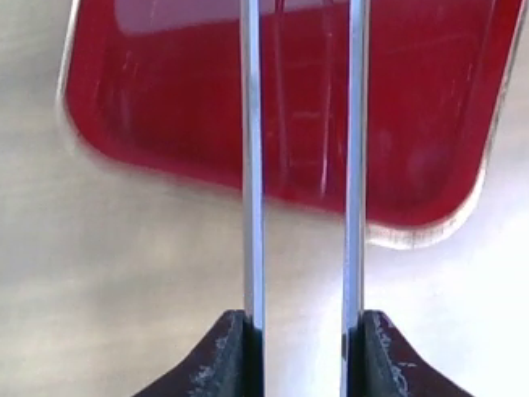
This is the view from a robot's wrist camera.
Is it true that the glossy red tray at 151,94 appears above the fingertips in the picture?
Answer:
yes
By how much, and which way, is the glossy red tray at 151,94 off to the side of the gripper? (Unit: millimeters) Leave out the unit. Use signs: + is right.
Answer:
-64
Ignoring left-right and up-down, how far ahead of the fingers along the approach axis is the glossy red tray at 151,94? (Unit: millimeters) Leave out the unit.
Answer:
133
